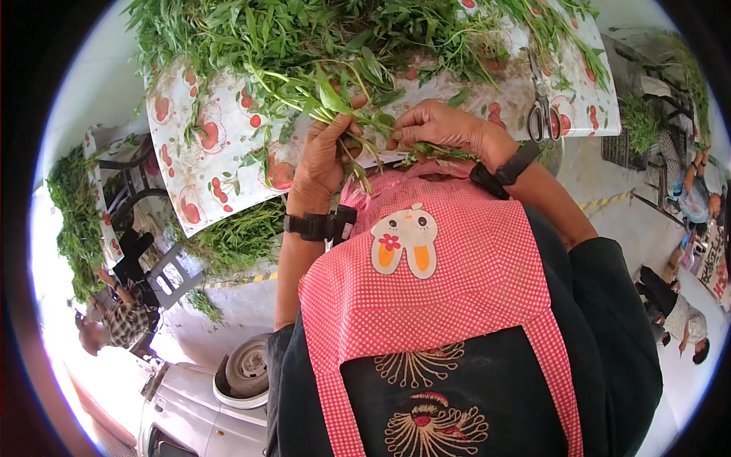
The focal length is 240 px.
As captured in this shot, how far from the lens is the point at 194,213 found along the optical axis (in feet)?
1.46

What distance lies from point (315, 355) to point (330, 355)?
1.4cm

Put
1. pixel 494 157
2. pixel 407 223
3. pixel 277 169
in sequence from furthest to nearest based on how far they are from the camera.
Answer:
pixel 277 169
pixel 494 157
pixel 407 223

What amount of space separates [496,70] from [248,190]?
54.9 centimetres

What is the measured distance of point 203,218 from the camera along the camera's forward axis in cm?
45.6

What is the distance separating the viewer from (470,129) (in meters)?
0.25

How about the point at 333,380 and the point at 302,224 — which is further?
the point at 302,224

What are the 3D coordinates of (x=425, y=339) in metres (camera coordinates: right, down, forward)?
(0.027, 0.077, 0.156)

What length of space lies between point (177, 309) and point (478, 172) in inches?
110.84

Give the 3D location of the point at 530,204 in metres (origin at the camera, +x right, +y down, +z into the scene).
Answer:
(0.186, -0.038, 0.264)

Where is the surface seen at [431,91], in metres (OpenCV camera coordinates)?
(0.077, -0.246, 0.350)

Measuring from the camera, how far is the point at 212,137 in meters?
0.37

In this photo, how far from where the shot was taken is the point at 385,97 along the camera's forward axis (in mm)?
354

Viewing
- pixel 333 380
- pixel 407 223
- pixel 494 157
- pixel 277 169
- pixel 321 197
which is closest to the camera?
pixel 333 380

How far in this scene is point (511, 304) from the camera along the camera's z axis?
0.15 meters

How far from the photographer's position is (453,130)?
0.26 meters

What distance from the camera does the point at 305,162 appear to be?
0.28 m

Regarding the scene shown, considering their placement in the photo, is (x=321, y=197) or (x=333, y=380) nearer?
(x=333, y=380)

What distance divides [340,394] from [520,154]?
310mm

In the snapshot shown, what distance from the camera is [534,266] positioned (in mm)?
153

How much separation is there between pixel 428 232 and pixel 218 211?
0.50 metres

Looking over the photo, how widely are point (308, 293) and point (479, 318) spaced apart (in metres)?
0.15
